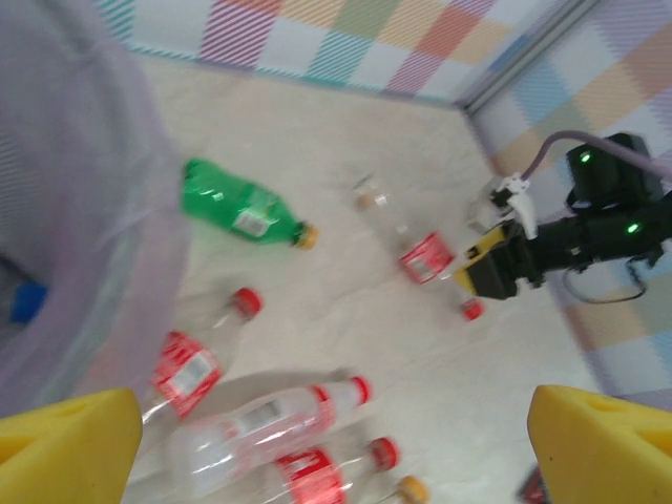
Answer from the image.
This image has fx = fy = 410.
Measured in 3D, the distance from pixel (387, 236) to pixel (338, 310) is 15.1 centimeters.
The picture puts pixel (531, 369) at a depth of 62.5 centimeters.
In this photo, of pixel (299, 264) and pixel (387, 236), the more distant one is pixel (387, 236).
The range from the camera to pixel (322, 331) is 47.4 centimeters.
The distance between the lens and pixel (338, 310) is 49.7 centimeters.
